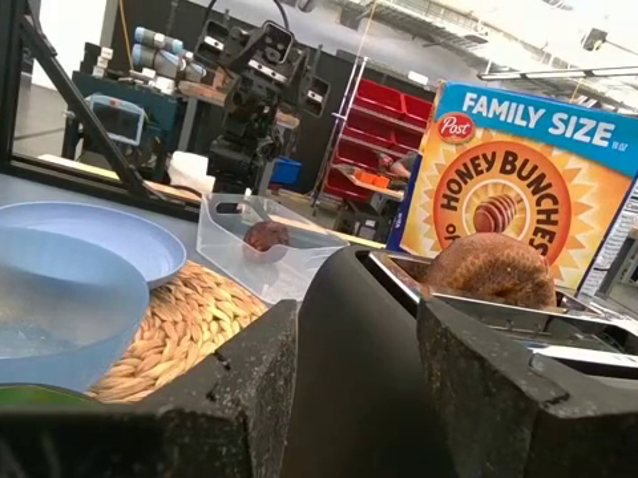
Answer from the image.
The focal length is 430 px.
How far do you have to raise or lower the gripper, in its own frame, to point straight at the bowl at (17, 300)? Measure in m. It's 0.105 m down.
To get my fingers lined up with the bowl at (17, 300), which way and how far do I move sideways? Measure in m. Best guess: 0.244 m to the left.
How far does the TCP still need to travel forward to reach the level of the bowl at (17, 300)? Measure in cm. I'd say 19.9 cm.
